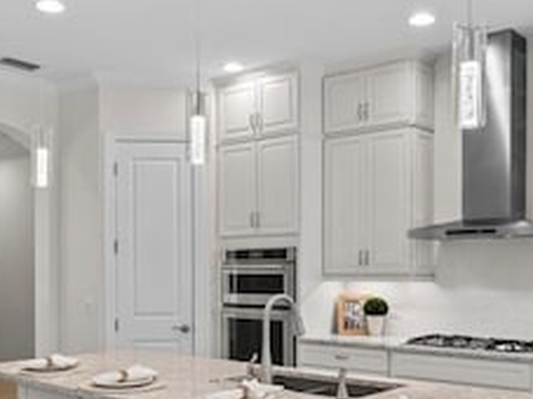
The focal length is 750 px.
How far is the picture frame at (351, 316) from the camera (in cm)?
548.4
